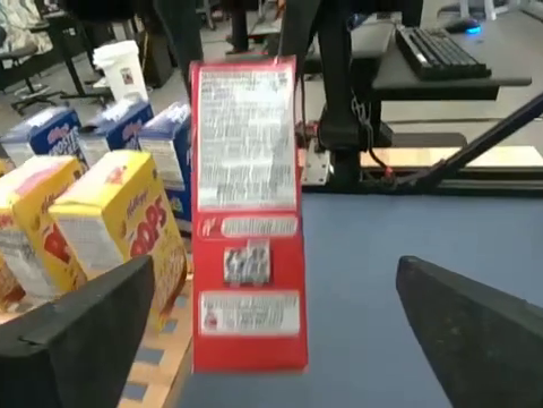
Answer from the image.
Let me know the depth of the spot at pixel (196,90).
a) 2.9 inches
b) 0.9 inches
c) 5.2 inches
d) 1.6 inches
c)
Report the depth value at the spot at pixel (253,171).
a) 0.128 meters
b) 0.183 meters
a)
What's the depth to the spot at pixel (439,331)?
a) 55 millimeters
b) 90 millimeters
b)
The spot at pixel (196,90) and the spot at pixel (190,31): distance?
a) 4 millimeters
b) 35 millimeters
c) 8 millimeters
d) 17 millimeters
b)
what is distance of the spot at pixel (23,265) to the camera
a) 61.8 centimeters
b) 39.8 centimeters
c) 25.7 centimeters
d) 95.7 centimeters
c)
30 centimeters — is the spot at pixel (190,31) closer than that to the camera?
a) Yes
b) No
a)
